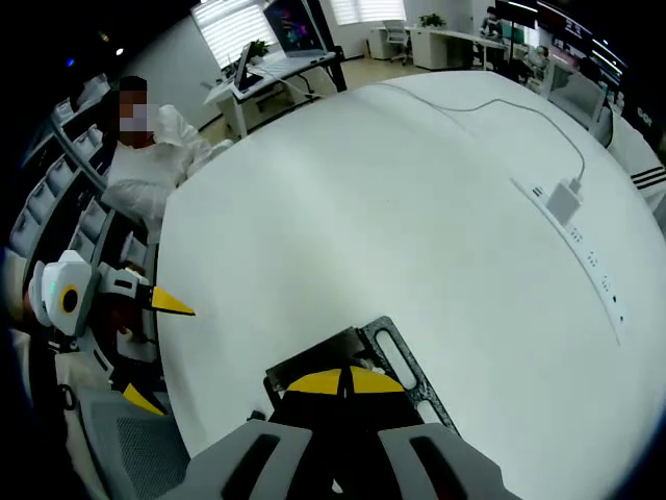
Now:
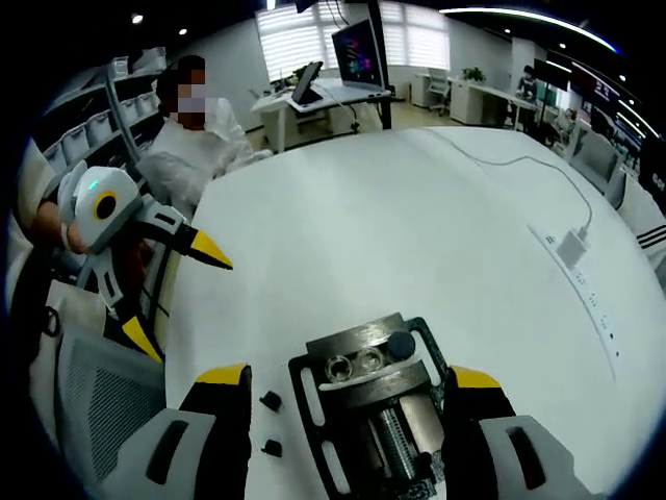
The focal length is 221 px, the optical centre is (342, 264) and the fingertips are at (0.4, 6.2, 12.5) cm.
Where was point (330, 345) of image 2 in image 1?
[289, 368]
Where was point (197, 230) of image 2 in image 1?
[153, 285]
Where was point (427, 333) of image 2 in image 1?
[393, 332]
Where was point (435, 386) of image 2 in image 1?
[410, 390]
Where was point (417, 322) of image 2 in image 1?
[384, 321]
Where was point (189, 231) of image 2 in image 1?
[147, 290]
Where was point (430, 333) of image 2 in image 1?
[397, 331]
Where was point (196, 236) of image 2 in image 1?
[153, 293]
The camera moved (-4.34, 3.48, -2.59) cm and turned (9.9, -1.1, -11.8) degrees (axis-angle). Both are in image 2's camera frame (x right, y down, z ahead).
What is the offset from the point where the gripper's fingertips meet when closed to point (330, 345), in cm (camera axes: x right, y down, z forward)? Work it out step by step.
Same point in image 1: (289, 368)
Lens distortion: too large to triangulate
Estimated depth ≈ 16.0 cm
Right of the camera ≈ -1.0 cm
Down from the camera ≈ 6.2 cm
Offset = (right, down, depth) - fingertips = (-1.0, 6.2, 16.0) - (0.4, 6.2, 12.5) = (-1.4, 0.0, 3.5) cm
Is that point where the fingertips would close? no
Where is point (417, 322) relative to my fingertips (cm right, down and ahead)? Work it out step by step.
Same point in image 1: (384, 321)
Lens distortion: small
Corrected for the turn = (384, 321) rotated by (-9.9, 1.1, 11.8) degrees = (374, 373)
Shift in y = 373 - 322 = 51 px
Pixels from centre = 373 - 264 = 109 px
Depth = (focal length * move down - pixels from centre * move ahead) / shift = (221 * 3.48 - 109 * (-2.59)) / 51 = (769.08 - (-282.31)) / 51 = 1051.39 / 51 = 20.6 cm
Right of the camera ≈ 7.4 cm
Down from the camera ≈ 5.8 cm
Offset = (right, down, depth) - fingertips = (7.4, 5.8, 20.6) - (0.4, 6.2, 12.5) = (7.0, -0.4, 8.1) cm
Is that point where the fingertips would close? no
